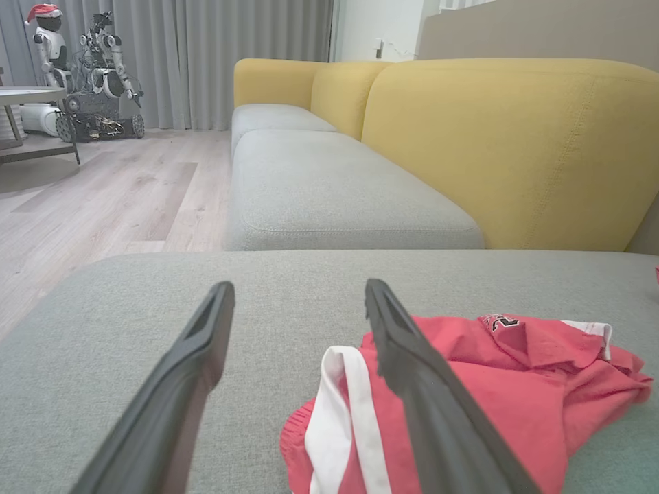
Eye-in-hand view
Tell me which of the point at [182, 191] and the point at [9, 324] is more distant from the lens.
point at [182, 191]
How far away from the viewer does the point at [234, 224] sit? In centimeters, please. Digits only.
71.2
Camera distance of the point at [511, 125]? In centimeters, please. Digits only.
77.7
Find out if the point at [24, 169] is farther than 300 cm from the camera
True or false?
false
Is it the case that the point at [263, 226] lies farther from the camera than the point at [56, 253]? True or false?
false
